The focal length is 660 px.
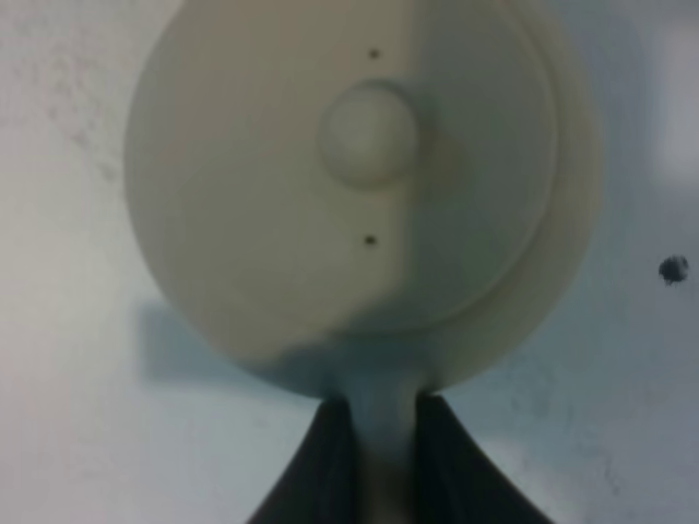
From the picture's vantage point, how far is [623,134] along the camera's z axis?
17.4 cm

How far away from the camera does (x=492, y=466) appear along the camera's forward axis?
3.50 inches

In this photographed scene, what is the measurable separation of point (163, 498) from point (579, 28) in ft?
0.541

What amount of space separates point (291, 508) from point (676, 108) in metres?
0.148

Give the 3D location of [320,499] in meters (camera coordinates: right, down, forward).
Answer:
(-0.004, 0.030, 0.084)

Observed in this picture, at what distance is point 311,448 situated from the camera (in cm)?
9.8

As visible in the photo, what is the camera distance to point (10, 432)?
17.6 cm

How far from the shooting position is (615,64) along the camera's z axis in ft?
0.560

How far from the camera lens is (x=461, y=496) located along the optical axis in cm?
8.3

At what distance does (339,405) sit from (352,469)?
1.4 cm

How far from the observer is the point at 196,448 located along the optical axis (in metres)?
0.182

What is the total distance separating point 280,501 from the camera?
0.278 feet

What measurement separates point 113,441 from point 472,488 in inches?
4.93

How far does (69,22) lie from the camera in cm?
15.9

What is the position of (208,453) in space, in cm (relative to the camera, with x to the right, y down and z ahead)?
(-3.9, 5.2, 18.3)

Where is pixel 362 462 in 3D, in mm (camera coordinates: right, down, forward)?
(2, 32, 106)

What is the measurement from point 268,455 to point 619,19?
14.7 cm
